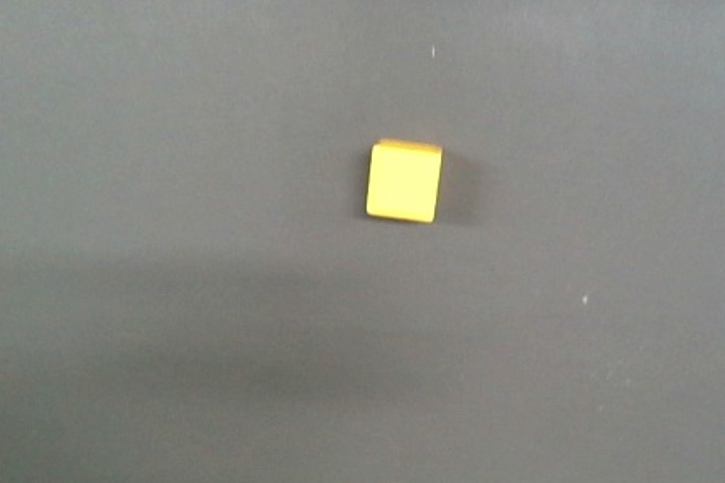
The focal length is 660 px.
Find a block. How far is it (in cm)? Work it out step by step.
Pixel: (404, 168)
Edges: (399, 218), (408, 142)
Size in the image = √((408 - 399)² + (218 - 142)²) = 77 px
Actual size ≈ 5.5 cm
Depth = focal length · actual size / size in the image = 660 · 5.5 / 77 = 47.1 cm
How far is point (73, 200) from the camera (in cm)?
54.4
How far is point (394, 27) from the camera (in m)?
0.49
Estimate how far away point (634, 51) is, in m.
0.49
